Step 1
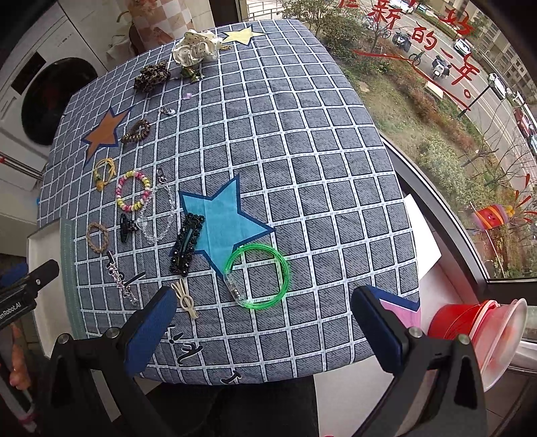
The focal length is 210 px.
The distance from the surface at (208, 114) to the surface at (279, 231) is 217mm.
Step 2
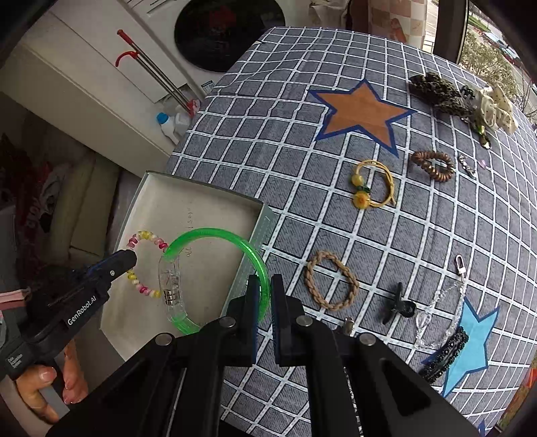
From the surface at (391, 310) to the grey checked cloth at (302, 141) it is 222mm.
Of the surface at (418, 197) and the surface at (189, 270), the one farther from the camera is the surface at (189, 270).
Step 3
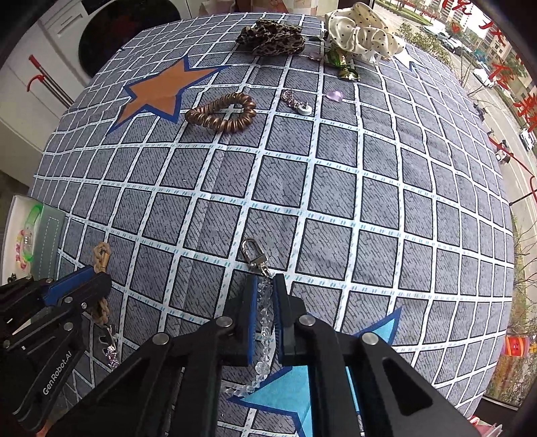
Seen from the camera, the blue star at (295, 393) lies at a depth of 109mm.
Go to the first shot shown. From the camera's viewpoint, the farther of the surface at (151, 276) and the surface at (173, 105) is the surface at (173, 105).
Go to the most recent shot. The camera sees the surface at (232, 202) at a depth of 144mm.
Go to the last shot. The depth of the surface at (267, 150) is 153mm.
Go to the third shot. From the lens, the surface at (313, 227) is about 137mm away.
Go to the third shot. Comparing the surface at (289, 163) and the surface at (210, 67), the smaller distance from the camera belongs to the surface at (289, 163).
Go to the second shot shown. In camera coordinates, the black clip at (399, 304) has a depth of 154mm.
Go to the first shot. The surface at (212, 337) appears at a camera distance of 231mm.
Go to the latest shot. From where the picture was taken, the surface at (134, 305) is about 130mm away.
